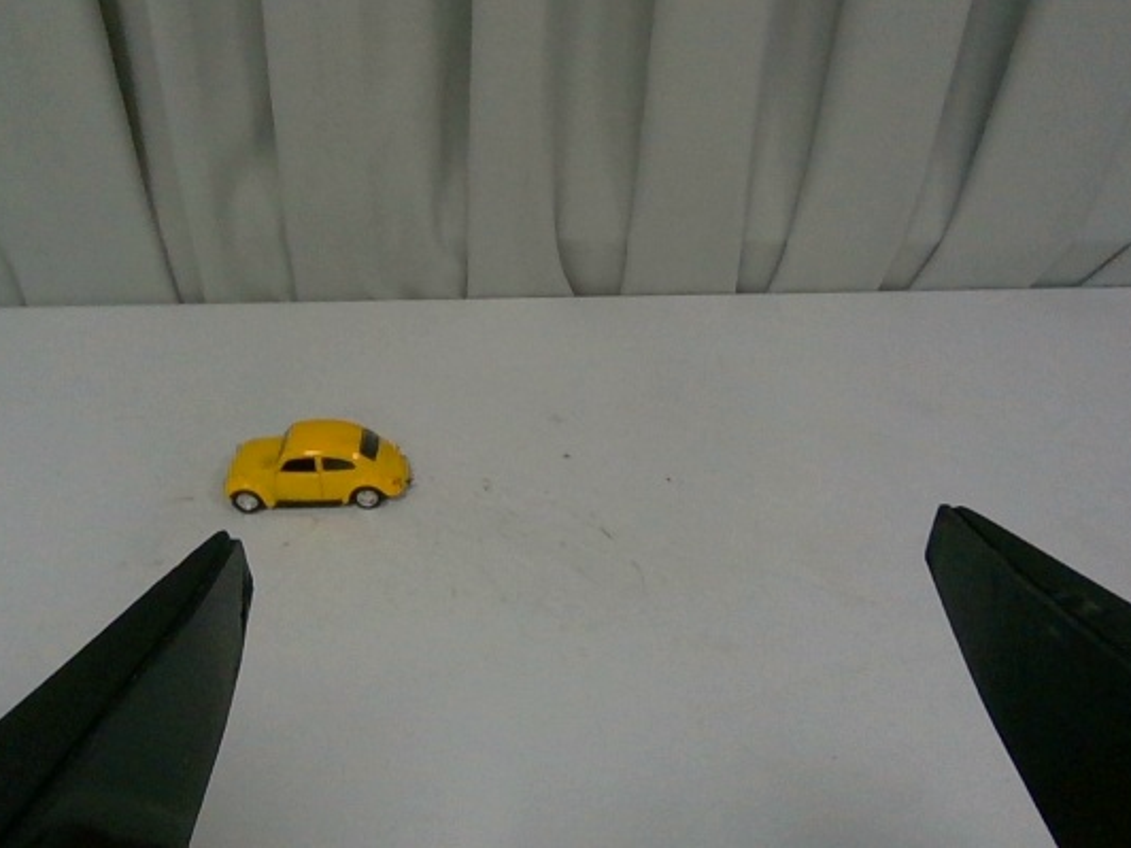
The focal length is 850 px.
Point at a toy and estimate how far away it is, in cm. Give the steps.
Position in the image: (328, 460)
Opposite edges: (229, 468), (406, 462)
Size in pixels = √((406 - 229)² + (468 - 462)²) = 177 px
Physical size ≈ 9.9 cm
Depth = focal length × physical size / size in pixels = 850 × 9.9 / 177 = 47.5 cm
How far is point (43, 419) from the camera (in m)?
0.585
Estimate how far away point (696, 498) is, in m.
0.500
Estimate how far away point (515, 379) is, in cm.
62.9
